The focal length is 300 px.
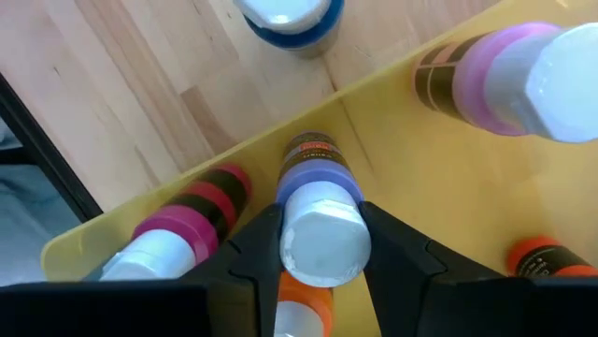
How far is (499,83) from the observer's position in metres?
0.080

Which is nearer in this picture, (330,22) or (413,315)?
(413,315)

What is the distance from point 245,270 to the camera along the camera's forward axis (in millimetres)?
62

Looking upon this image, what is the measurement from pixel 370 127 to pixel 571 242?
0.463 ft

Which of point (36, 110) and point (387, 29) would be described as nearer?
point (387, 29)

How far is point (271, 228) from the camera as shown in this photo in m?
0.083

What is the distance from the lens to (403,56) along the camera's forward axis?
16.2 cm

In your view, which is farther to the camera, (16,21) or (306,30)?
(16,21)

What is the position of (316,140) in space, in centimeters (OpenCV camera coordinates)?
(1.0, -1.3, 15.5)

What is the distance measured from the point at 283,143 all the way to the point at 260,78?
40 millimetres

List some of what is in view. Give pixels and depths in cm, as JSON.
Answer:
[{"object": "purple paint bottle", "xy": [318, 211], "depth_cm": 8.6}, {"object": "tray", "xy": [439, 187], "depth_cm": 18.1}]

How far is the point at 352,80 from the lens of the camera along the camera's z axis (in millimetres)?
169

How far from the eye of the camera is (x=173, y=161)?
0.196m

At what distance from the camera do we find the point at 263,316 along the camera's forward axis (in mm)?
69

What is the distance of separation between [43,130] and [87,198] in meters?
0.053

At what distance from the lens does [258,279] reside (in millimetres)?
63

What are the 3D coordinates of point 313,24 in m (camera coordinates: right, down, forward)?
(0.005, -0.040, 0.086)

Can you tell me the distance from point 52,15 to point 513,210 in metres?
0.296
